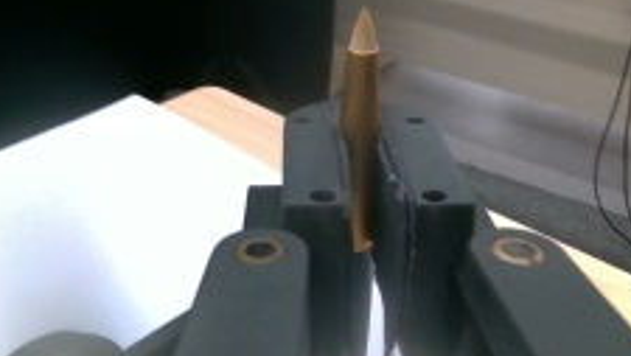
Quick sanity check: the spot at column 220, row 65 more than 10 ft out from the camera? True or false?
False
Quick sanity check: the spot at column 172, row 68 more than 3 ft out from the camera? True or false?
True
Quick sanity check: the spot at column 239, row 82 more than 3 ft out from the camera? True or false?
True
Quick sanity check: the spot at column 511, row 63 more than 2 ft out from the camera? True or false?
True
Quick sanity check: the spot at column 607, row 242 more than 7.7 ft out from the camera? True or false?
False
